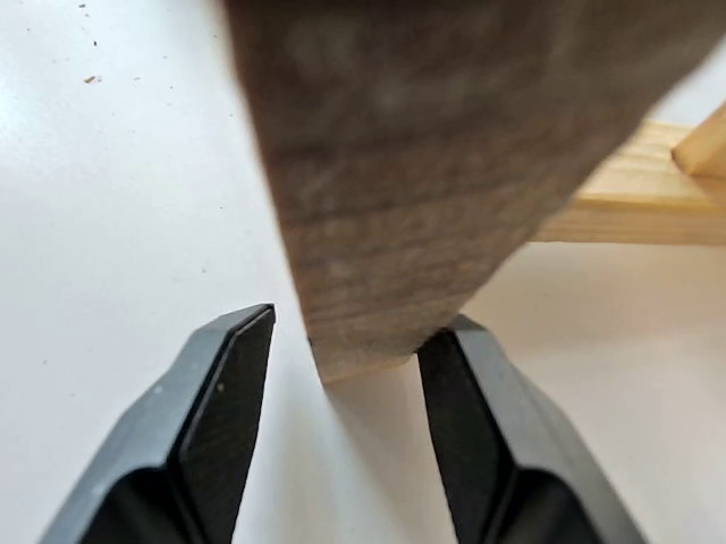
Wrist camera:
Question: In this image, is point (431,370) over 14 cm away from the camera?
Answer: No.

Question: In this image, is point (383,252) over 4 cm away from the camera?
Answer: Yes.

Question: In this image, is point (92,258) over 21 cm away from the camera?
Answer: No.

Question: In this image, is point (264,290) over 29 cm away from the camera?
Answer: No.

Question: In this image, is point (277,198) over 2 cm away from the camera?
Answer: Yes.

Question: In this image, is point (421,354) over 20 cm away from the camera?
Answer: No.

